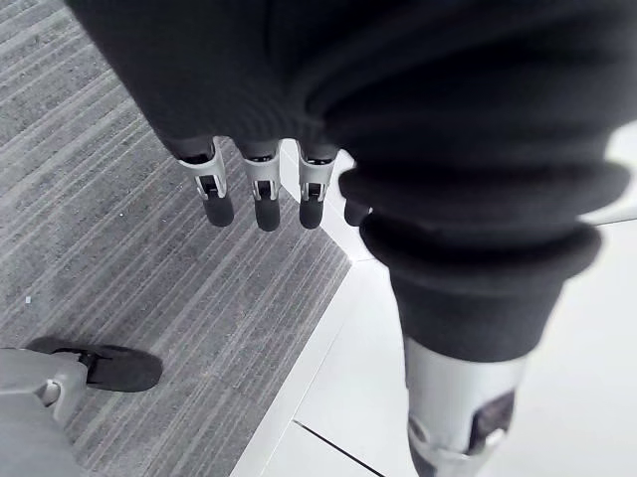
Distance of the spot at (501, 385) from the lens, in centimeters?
6.7 centimeters.
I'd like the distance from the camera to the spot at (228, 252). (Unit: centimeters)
52.9 centimeters.
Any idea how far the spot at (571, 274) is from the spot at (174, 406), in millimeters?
570 millimeters.
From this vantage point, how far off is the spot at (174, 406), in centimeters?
47.7 centimeters.
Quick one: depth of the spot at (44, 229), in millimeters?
419 millimeters.
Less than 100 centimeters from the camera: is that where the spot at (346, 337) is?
Yes.
